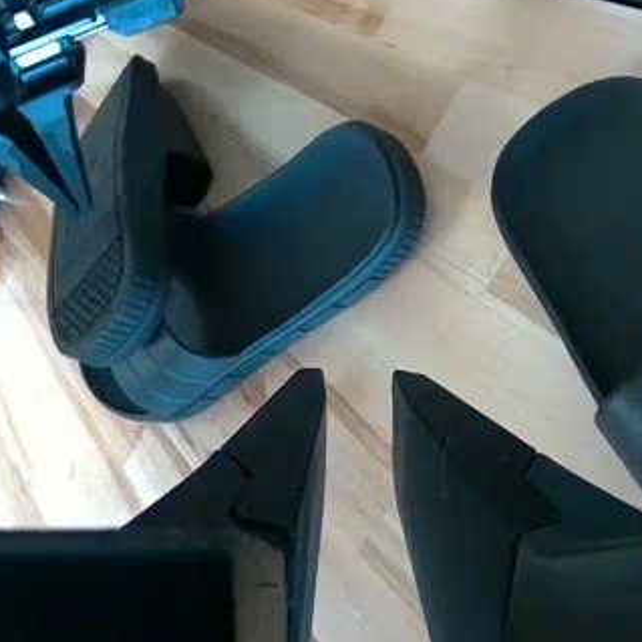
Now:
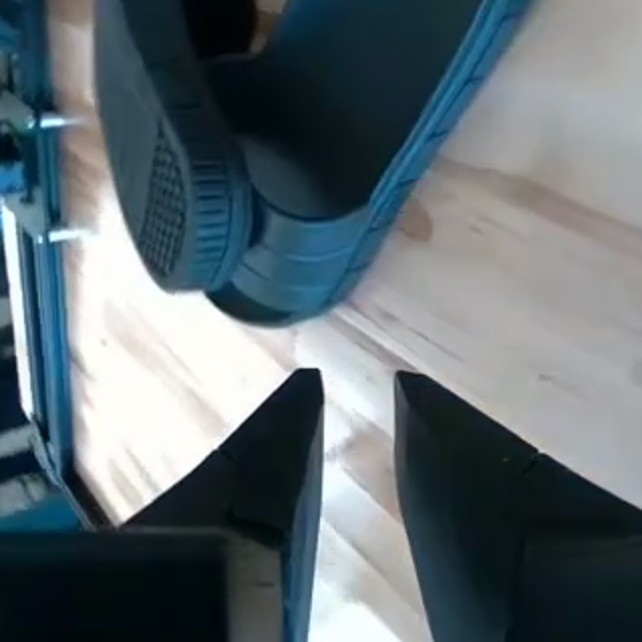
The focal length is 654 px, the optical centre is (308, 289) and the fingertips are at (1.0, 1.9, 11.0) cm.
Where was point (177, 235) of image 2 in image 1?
[97, 312]
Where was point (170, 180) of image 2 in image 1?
[110, 272]
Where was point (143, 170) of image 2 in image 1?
[88, 258]
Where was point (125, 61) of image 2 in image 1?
[105, 181]
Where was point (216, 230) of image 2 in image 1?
[129, 320]
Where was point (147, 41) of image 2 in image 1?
[131, 176]
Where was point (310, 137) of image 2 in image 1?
[214, 294]
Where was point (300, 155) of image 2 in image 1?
[201, 304]
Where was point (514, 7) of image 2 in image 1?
[379, 273]
